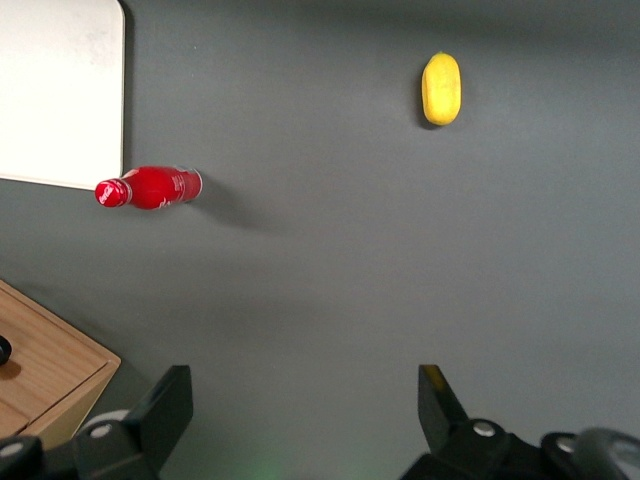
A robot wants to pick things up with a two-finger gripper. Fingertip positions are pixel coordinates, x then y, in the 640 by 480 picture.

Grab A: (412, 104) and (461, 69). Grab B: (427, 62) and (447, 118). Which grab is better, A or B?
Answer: A

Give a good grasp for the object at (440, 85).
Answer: [[412, 93], [462, 88]]

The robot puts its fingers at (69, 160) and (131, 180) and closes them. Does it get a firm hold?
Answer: No

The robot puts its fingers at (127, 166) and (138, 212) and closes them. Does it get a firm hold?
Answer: Yes

